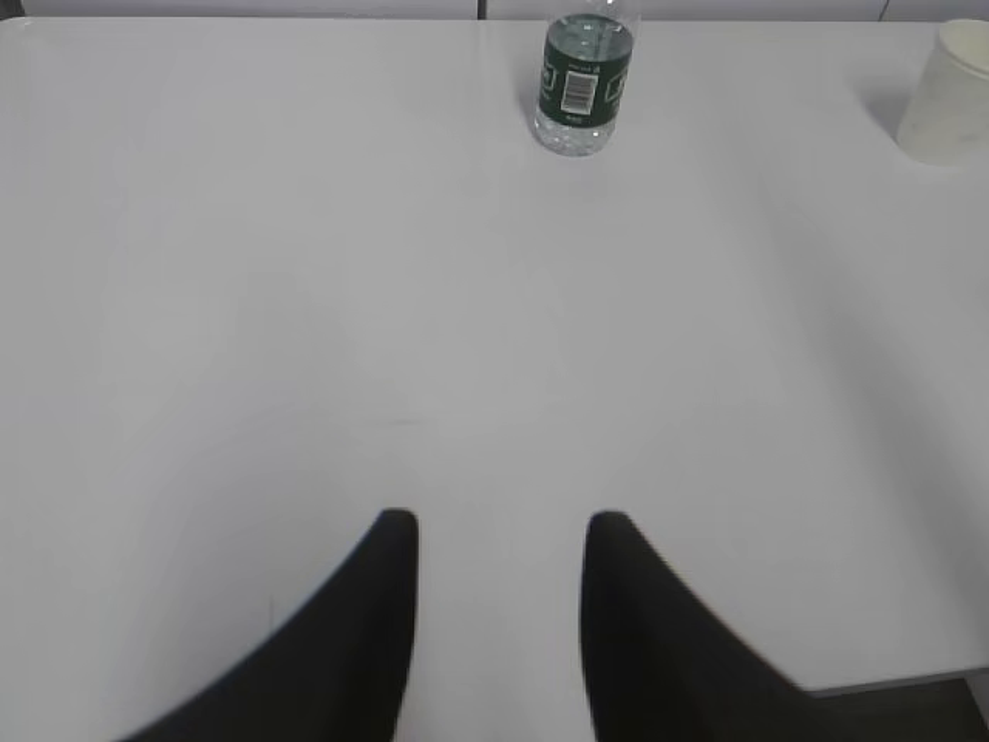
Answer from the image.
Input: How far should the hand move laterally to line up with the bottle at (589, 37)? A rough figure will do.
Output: 0.06 metres to the right
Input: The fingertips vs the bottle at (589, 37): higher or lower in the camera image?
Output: lower
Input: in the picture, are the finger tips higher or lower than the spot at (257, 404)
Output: lower
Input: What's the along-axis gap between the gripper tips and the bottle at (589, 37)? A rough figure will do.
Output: 0.44 metres
